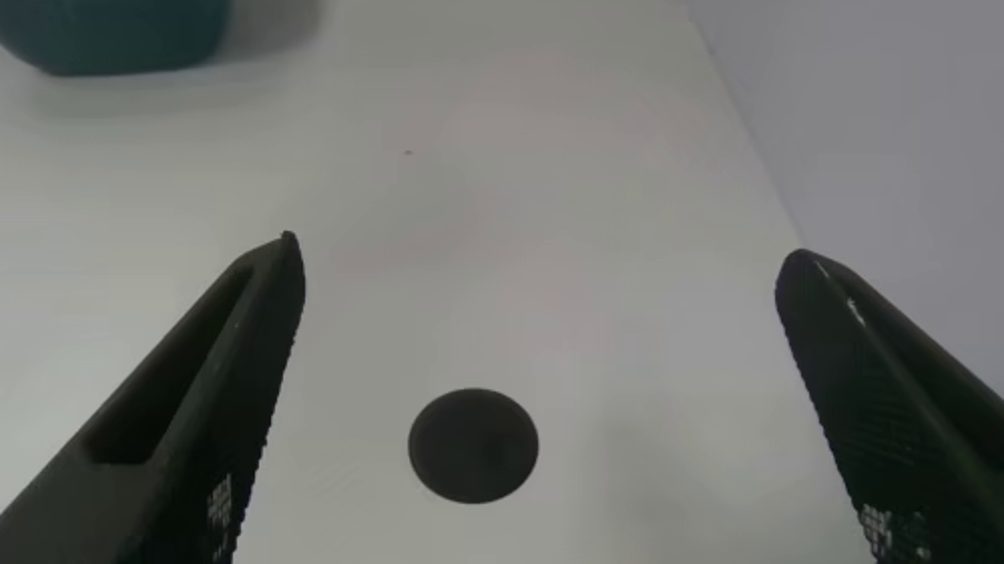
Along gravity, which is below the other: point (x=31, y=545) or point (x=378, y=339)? point (x=378, y=339)
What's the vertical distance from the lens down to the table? 26.2 cm
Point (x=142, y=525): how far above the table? 19.3 cm
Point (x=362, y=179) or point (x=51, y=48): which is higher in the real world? point (x=51, y=48)
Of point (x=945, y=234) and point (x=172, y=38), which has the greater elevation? point (x=945, y=234)
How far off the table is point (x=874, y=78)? 9.9 cm
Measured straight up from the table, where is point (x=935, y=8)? 14.1 cm
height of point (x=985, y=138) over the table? 12.0 cm
